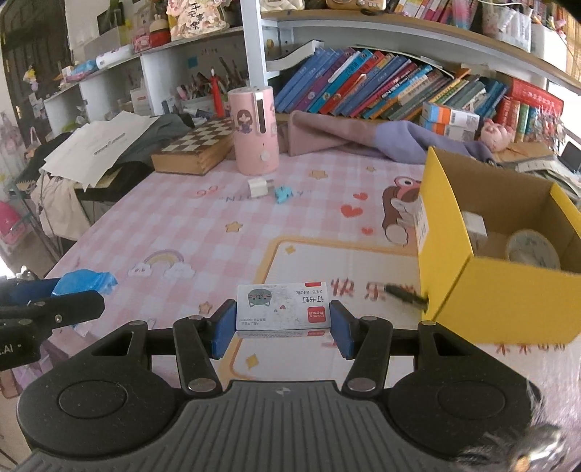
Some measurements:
Estimate the camera's range to the spot at pixel (481, 252).
[a] 180 millimeters
[b] 318 millimeters
[c] 564 millimeters
[d] 1001 millimeters

b

closer one? the spot at pixel (58, 312) / the spot at pixel (465, 205)
[a] the spot at pixel (58, 312)
[b] the spot at pixel (465, 205)

a

How far does the spot at pixel (415, 386) lie from the point of view of this shot?
[a] 18 millimeters
[b] 52 millimeters
[c] 31 millimeters

b

i need the depth for the spot at pixel (190, 80)
[a] 216 millimeters
[b] 890 millimeters
[c] 438 millimeters
[d] 1807 millimeters

b

camera to the spot at pixel (304, 141) distance pls
[a] 570 millimeters
[b] 269 millimeters
[c] 1207 millimeters

a

The spot at pixel (133, 98) is how far from the camera?
[a] 808 millimeters
[b] 4427 millimeters
[c] 1424 millimeters
[d] 2511 millimeters

a

Distance between the spot at pixel (465, 205) and the spot at pixel (481, 252) please
[a] 323 millimeters
[b] 199 millimeters
[c] 123 millimeters
[d] 76 millimeters

d

Distance between the spot at pixel (190, 80) and the spot at pixel (415, 386) please
[a] 249 millimeters
[b] 1141 millimeters
[c] 533 millimeters

b

